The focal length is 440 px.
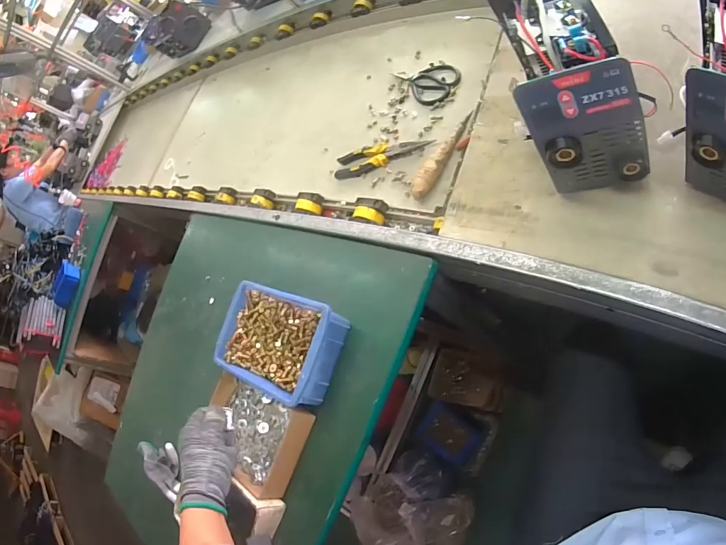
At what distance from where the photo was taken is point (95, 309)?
169.7 centimetres

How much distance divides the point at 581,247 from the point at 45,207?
2.545 metres

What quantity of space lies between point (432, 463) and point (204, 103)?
1.358 metres

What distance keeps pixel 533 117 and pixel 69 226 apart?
185.3 centimetres

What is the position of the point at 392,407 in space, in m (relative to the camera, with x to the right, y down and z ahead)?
(0.090, 0.400, 1.257)

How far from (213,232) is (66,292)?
94.0 cm

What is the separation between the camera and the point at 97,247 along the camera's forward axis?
142.2 centimetres

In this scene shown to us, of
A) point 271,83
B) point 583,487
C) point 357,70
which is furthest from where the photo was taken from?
point 271,83

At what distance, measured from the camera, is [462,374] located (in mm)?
1117

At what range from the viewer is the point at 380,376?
514mm

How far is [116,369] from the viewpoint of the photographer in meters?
1.486

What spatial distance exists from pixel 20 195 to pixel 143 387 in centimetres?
160.6

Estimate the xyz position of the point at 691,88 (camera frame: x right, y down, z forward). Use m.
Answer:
(0.274, -0.163, 0.263)

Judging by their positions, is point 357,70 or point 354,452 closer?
point 354,452

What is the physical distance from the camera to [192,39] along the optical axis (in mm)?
1455

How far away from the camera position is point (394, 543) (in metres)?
0.907

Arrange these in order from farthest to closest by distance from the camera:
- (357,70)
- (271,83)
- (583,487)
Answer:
(271,83)
(357,70)
(583,487)

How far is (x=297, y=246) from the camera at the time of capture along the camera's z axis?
2.301 ft

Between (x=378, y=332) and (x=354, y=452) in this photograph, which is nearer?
(x=354, y=452)

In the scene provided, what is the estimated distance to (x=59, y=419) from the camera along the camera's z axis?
171.0 cm

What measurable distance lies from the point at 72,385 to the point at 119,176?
1.055 metres

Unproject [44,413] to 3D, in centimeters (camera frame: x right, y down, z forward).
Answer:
(-163.7, 67.8, 170.2)
